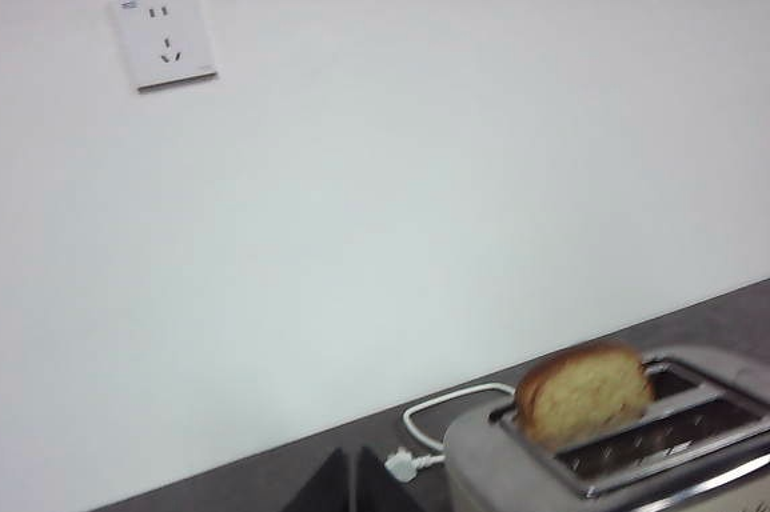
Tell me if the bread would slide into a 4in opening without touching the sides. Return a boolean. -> true
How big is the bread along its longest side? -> Lengthwise, the bread comes in at around 4.0in.
